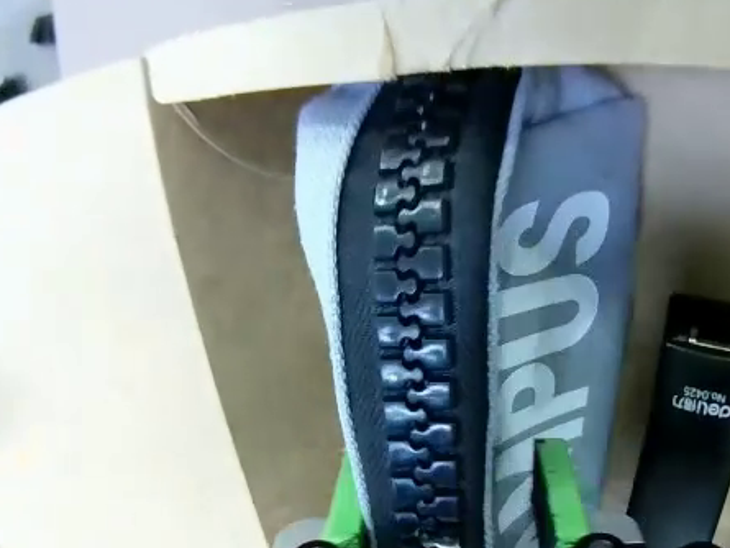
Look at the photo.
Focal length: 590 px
Input: Less than 3 inches from the camera: is that where the spot at column 41, row 166 is?
Output: No.
Input: Depth check: which is nearer the camera, the spot at column 260, row 46 or the spot at column 223, row 537?
Output: The spot at column 260, row 46.
Input: How far from the camera would you say the spot at column 709, row 470 is? (Unit: inches) Round it.
Output: Around 5 inches.
Input: Distance from camera: which is greater, the spot at column 337, row 266 or the spot at column 238, row 269?
Output: The spot at column 238, row 269.
Input: From where this photo was taken, how far away is the spot at column 706, row 43? (Unit: inches) Round it.
Output: Around 3 inches.
